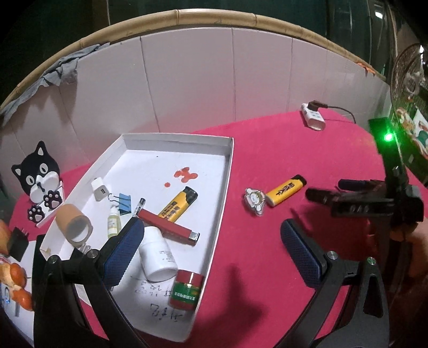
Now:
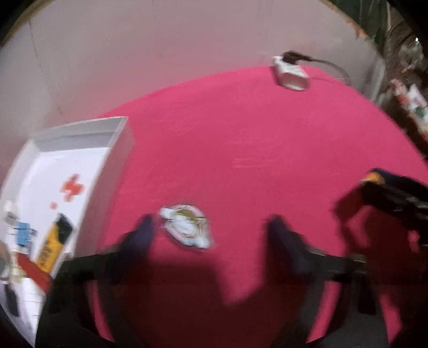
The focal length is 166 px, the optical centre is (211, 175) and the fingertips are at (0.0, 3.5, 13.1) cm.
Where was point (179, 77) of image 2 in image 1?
[239, 116]
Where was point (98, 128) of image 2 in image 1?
[202, 141]
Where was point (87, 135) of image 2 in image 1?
[190, 143]
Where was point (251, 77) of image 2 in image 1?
[282, 121]
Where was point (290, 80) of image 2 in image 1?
[313, 123]
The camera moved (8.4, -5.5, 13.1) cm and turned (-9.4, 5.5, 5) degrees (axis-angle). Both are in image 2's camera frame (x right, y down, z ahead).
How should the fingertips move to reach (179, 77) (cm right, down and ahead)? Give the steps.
Same point in image 1: (239, 116)
Lens distortion: too large to triangulate
Depth ≈ 25.4 cm
Right of the camera ≈ -5.8 cm
Down from the camera ≈ -17.5 cm
Offset = (right, down, depth) - fingertips = (-5.8, -17.5, 25.4) - (0.0, 3.5, 13.1) = (-5.8, -21.0, 12.3) cm
Would closing now pinch that exact spot? no
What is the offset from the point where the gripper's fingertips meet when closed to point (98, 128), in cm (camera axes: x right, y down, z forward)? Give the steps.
Same point in image 1: (202, 141)
Lens distortion: too large to triangulate
Depth ≈ 15.8 cm
Right of the camera ≈ -13.5 cm
Down from the camera ≈ -5.6 cm
Offset = (right, down, depth) - fingertips = (-13.5, -5.6, 15.8) - (0.0, 3.5, 13.1) = (-13.5, -9.1, 2.7) cm
Would closing now pinch that exact spot? no
